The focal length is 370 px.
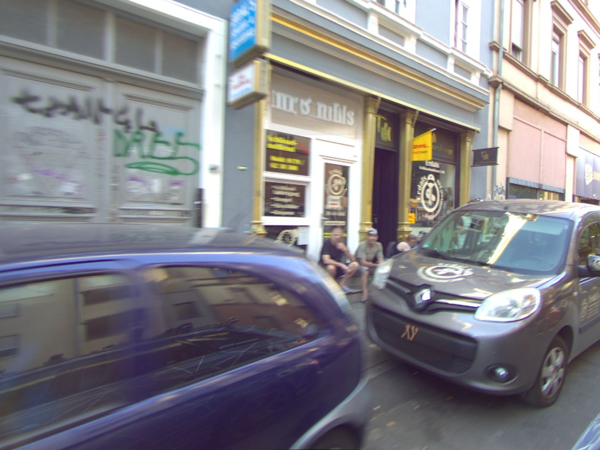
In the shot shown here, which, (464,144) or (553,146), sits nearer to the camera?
(464,144)

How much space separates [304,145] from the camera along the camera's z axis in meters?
6.25

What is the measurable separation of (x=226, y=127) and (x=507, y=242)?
4521 millimetres

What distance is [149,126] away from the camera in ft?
15.7

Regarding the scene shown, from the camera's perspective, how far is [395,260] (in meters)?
3.96

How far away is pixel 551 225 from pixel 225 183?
156 inches

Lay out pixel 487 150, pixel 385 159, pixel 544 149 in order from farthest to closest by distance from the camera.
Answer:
pixel 544 149, pixel 487 150, pixel 385 159

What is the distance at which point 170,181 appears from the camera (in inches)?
196

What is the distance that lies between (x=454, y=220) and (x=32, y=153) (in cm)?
477

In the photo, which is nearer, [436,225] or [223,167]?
[436,225]

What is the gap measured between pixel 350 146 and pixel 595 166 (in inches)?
550

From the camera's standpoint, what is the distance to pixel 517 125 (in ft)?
34.3

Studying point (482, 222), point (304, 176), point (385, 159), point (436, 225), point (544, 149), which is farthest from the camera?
point (544, 149)

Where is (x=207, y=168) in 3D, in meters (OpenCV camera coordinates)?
(-1.23, -0.73, 5.05)

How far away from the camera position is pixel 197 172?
17.0 ft

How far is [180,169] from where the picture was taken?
5.05 metres

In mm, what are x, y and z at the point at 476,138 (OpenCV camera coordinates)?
(4454, -2092, 9157)

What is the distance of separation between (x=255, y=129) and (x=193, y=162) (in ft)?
3.29

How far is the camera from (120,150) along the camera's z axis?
4.62 meters

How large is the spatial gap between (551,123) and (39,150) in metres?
13.7

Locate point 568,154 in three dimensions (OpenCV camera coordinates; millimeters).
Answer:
(9708, -2435, 12940)

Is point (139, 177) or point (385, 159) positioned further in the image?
point (385, 159)

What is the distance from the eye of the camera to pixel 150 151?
189 inches
